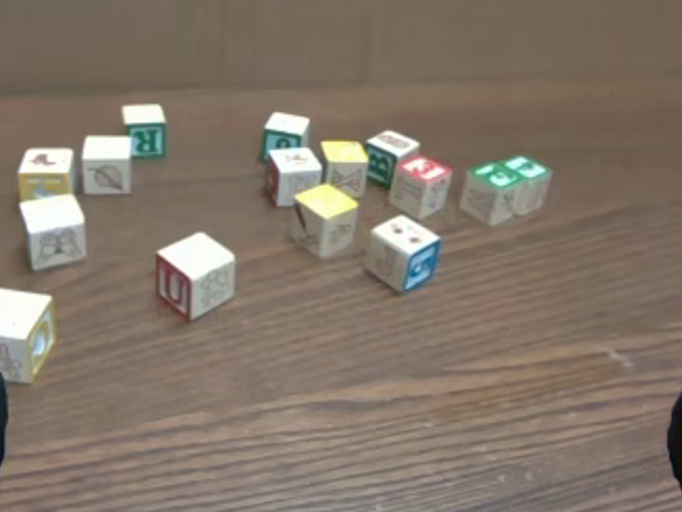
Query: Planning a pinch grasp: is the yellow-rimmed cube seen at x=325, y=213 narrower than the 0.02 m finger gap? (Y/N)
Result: N.
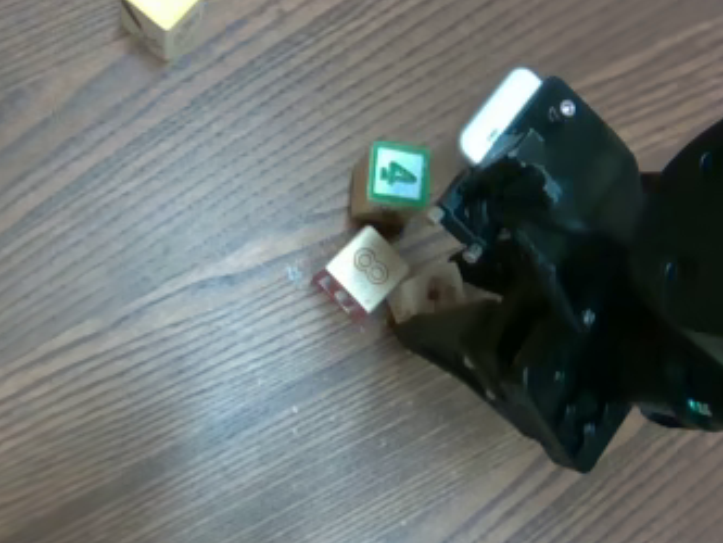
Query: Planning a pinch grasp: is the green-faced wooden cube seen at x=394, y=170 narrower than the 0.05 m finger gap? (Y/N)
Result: Y.
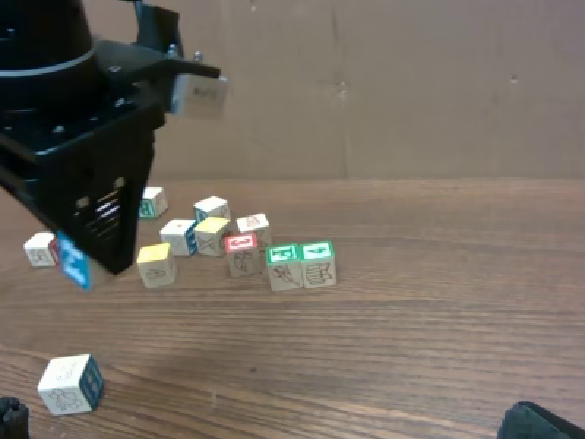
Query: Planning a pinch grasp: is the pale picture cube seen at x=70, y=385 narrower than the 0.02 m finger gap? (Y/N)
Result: N.
